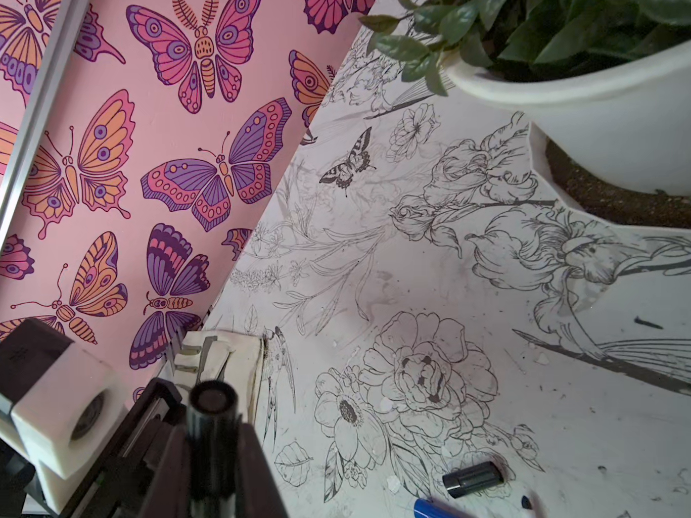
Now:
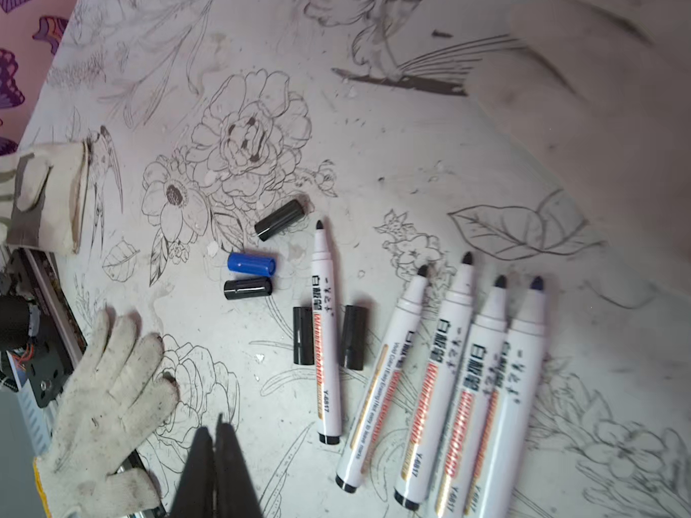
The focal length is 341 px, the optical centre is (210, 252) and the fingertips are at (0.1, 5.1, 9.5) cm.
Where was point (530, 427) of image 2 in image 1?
out of view
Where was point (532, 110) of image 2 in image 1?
out of view
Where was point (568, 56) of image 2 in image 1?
out of view
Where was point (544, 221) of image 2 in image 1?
out of view
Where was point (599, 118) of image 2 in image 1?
out of view
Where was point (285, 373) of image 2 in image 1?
out of view
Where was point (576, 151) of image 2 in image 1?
out of view
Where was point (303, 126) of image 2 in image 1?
[487, 379]
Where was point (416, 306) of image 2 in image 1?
out of view
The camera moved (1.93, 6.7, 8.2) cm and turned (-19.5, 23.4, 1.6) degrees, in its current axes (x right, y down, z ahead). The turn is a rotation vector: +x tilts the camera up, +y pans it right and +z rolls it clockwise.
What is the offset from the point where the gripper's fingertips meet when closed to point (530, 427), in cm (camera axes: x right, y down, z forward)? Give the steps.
Match in image 1: out of view, so can't triangulate
Estimated depth: about 16.2 cm
Right of the camera: about 15.2 cm
Down from the camera: about 7.8 cm
Offset = (right, down, depth) - fingertips = (15.2, 7.8, 16.2) - (0.1, 5.1, 9.5) = (15.1, 2.7, 6.7) cm
Would the fingertips close on that exact spot? no
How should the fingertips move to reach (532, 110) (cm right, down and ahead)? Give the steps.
Match in image 1: out of view, so can't triangulate
Estimated depth: about 16.5 cm
Right of the camera: about 15.6 cm
Down from the camera: about -6.4 cm
Offset = (right, down, depth) - fingertips = (15.6, -6.4, 16.5) - (0.1, 5.1, 9.5) = (15.5, -11.5, 7.0) cm
Would the fingertips close on that exact spot? no
